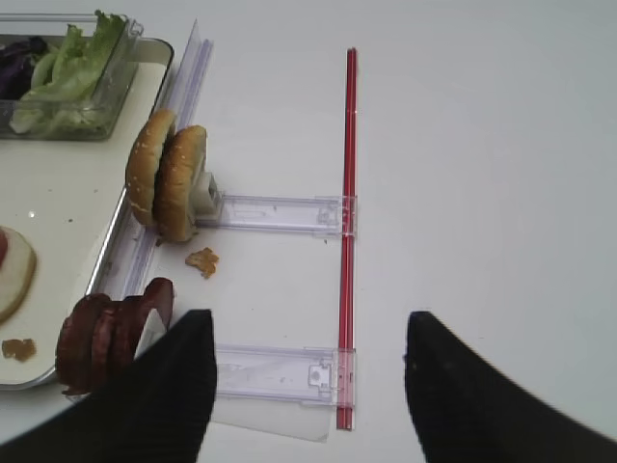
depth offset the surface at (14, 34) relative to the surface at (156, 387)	41.7 centimetres
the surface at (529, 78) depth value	50.0 centimetres
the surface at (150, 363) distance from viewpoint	8.9 centimetres
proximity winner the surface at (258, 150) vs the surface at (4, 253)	The surface at (4, 253)
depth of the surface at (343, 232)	39.1 centimetres
